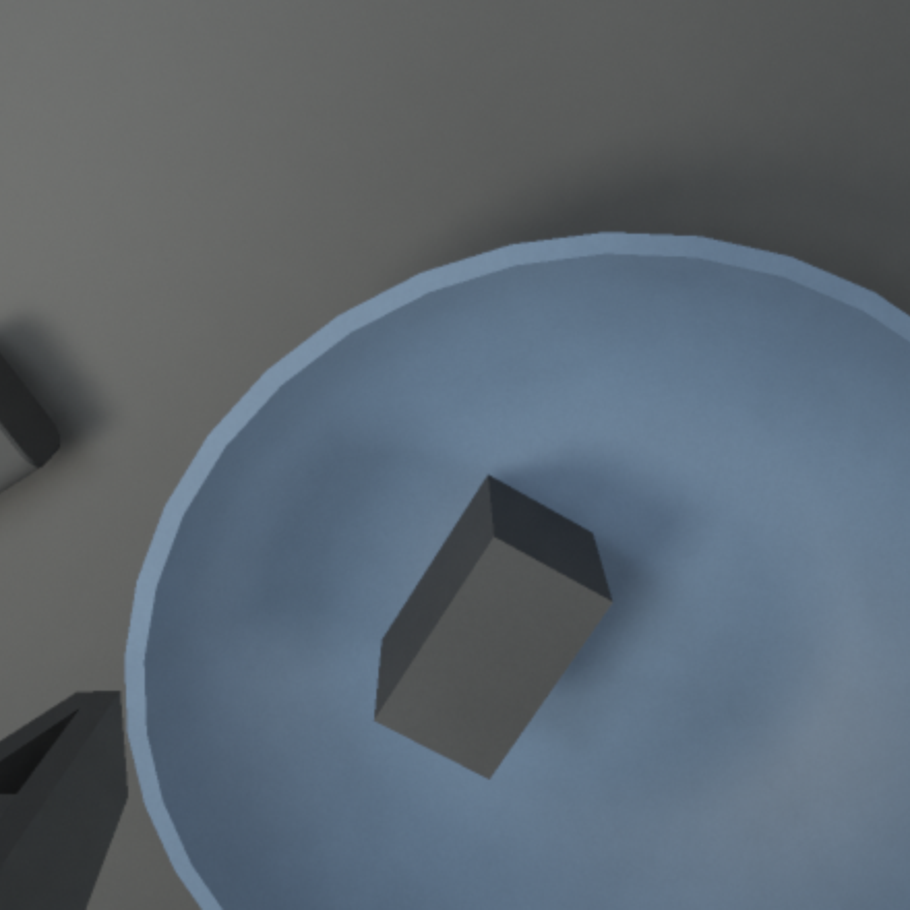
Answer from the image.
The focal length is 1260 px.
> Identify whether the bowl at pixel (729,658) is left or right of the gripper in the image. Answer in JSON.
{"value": "right"}
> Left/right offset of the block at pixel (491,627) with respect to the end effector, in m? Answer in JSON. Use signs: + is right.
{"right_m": -0.004}
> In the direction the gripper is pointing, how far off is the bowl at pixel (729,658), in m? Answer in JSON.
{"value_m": 0.105}
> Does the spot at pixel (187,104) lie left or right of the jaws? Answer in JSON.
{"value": "left"}
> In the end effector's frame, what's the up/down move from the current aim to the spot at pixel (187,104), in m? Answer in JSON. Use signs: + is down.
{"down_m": -0.056}
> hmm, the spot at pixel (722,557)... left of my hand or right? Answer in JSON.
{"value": "right"}
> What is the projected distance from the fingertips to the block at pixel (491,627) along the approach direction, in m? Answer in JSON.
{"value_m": 0.076}
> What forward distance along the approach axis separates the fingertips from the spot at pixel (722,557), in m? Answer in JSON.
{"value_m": 0.104}
